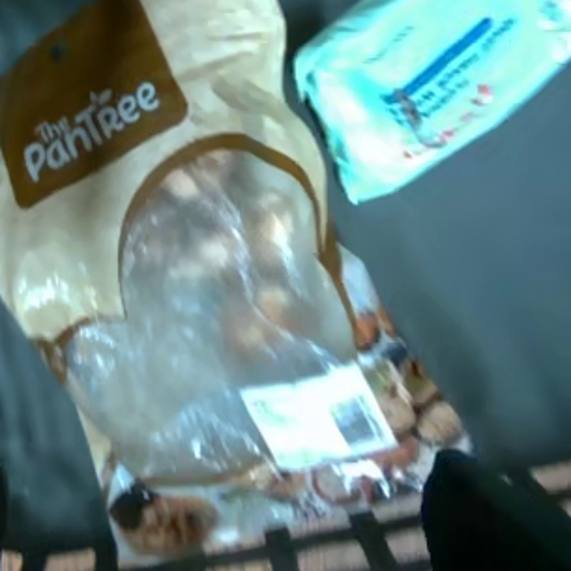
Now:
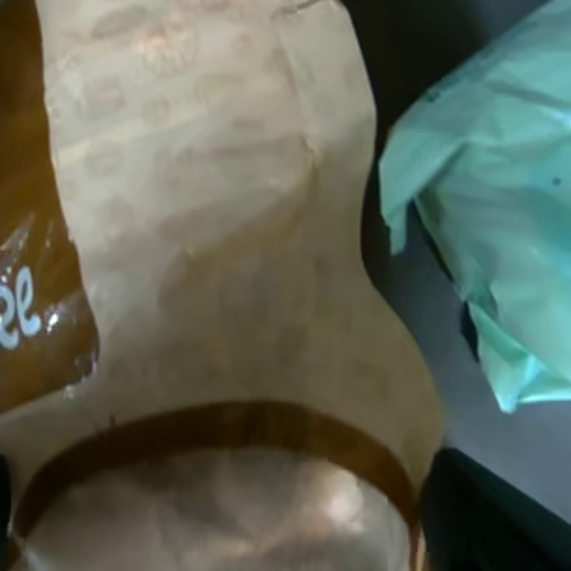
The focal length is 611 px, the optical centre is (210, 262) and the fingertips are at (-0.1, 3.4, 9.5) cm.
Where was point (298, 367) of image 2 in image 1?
[261, 128]
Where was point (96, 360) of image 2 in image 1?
[186, 113]
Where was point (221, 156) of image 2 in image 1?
[229, 39]
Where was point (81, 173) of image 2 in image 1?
[173, 47]
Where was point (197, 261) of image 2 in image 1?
[223, 77]
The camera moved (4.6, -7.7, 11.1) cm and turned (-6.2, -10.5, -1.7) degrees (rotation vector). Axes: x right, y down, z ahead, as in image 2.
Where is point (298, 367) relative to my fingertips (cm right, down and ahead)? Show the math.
Same point in image 1: (261, 128)
Lens distortion: small
Without the rotation = (261, 128) rotated by (6.2, 10.5, 1.7) degrees = (386, 54)
Parallax in y = 54 − 367 = -313 px
Pixels from centre = 54 − 262 = -208 px
Depth = (focal length × move down − pixels from centre × move ahead) ÷ parallax = (611 × (-7.7) − (-208) × 11.1) ÷ (-313) = (-4704.7 − (-2308.8)) ÷ (-313) = -2395.9 ÷ (-313) = 7.7 cm
Right of the camera = (x − centre x) × depth ÷ focal length = (298 − 210) × 7.7 ÷ 611 = 1.1 cm
Down from the camera = (y − centre y) × depth ÷ focal length = (367 − 262) × 7.7 ÷ 611 = 1.3 cm
From the fingertips = (right, down, depth) − fingertips = (1.1, 1.3, 7.7) − (-0.1, 3.4, 9.5) = (1.2, -2.1, -1.8) cm
Between the fingers? no
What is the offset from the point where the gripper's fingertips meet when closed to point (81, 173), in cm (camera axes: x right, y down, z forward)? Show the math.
Same point in image 1: (173, 47)
Lens distortion: small
Without the rotation = (173, 47) rotated by (6.2, 10.5, 1.7) degrees = (294, -32)
Parallax in x = 294 − 81 = 213 px
Pixels from centre = 294 − 210 = 84 px
Depth = (focal length × move right − pixels from centre × move ahead) ÷ parallax = (611 × 4.6 − 84 × 11.1) ÷ 213 = (2810.6 − 932.4) ÷ 213 = 1878.2 ÷ 213 = 8.8 cm
Right of the camera = (x − centre x) × depth ÷ focal length = (81 − 210) × 8.8 ÷ 611 = -1.9 cm
Down from the camera = (y − centre y) × depth ÷ focal length = (173 − 262) × 8.8 ÷ 611 = -1.3 cm
From the fingertips = (right, down, depth) − fingertips = (-1.9, -1.3, 8.8) − (-0.1, 3.4, 9.5) = (-1.8, -4.7, -0.7) cm
Between the fingers? no
